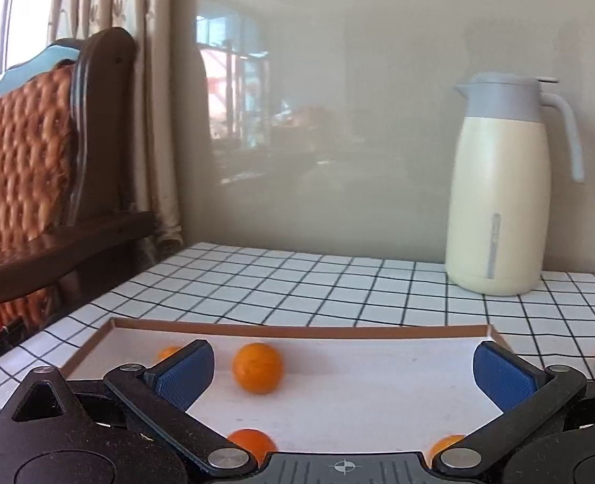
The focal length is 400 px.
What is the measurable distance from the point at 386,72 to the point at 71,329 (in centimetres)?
54.9

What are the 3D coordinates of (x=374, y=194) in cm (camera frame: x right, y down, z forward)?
(11.8, -7.4, 60.3)

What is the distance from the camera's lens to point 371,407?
27.1 centimetres

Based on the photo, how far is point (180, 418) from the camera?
2.88 inches

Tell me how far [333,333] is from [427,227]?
0.339 metres

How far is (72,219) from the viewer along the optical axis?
22.15 inches

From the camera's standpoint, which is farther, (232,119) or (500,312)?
(232,119)

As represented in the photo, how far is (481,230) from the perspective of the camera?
0.426m

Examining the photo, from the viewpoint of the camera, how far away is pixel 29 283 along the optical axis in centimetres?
42.9

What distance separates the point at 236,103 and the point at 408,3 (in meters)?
0.328

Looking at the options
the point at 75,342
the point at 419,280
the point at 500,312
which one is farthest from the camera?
the point at 419,280

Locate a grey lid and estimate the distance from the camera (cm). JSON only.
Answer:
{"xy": [500, 78], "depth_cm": 38.3}

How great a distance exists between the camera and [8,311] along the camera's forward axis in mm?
611

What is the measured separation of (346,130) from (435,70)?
0.167 meters

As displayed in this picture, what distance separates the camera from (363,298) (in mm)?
464

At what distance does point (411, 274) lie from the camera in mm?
524

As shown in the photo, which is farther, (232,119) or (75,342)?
(232,119)

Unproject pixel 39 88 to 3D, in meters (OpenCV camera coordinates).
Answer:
(-0.494, -0.284, 0.590)
